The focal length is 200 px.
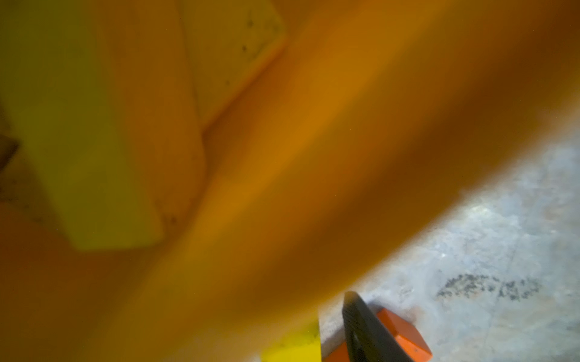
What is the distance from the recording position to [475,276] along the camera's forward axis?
0.104 m

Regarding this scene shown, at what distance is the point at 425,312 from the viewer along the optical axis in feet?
0.365

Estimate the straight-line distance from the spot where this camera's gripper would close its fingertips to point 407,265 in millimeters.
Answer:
60

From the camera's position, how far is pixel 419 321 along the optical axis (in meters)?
0.114

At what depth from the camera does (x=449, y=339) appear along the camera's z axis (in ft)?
0.396

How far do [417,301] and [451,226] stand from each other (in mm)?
44

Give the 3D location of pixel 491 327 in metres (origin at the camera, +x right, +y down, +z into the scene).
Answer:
(0.121, 0.079, 0.119)

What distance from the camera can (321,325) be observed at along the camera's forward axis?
110 mm

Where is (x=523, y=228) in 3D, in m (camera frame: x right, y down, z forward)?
(0.111, 0.020, 0.095)

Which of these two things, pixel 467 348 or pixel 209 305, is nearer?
pixel 209 305

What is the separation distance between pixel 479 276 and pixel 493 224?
0.030 meters

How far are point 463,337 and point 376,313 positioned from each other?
2.44 inches

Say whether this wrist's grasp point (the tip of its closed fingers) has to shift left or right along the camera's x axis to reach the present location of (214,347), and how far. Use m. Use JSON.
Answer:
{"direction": "left", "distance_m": 0.027}

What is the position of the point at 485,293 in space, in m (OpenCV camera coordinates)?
(0.107, 0.056, 0.109)

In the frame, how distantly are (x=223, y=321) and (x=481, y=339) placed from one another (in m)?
0.157

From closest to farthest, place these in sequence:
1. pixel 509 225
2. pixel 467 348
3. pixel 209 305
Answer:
pixel 209 305 < pixel 509 225 < pixel 467 348

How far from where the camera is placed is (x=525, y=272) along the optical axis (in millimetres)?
105

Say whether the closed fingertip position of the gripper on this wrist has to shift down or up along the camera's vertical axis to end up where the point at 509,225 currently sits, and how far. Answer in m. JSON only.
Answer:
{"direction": "up", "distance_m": 0.032}

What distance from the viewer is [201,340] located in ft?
0.220

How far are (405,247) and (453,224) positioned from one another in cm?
2.3

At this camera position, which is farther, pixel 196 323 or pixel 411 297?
pixel 411 297

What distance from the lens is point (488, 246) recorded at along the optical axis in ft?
0.320

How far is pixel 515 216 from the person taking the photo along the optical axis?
0.303ft

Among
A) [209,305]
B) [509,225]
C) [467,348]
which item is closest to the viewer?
[209,305]

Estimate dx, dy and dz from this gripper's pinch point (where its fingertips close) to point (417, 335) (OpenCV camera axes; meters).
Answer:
(0.070, 0.026, 0.014)

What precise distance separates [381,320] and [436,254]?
0.043m
